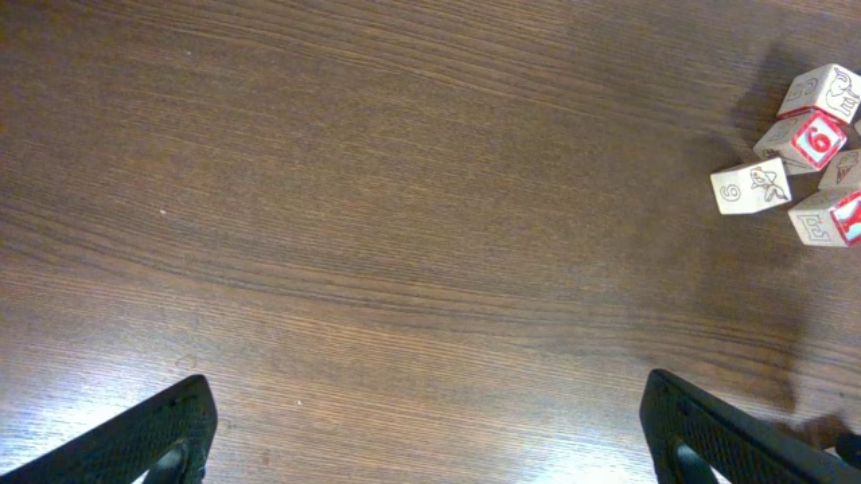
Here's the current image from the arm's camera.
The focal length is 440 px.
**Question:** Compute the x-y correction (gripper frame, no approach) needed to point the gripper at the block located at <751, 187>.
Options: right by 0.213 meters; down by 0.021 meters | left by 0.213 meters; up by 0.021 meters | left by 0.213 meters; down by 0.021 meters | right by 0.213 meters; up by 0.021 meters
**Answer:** right by 0.213 meters; down by 0.021 meters

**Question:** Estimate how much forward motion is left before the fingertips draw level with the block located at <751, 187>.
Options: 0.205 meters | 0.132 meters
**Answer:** 0.205 meters

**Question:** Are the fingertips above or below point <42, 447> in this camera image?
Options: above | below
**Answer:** above

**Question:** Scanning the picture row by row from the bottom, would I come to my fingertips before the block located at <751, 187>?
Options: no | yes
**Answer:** yes

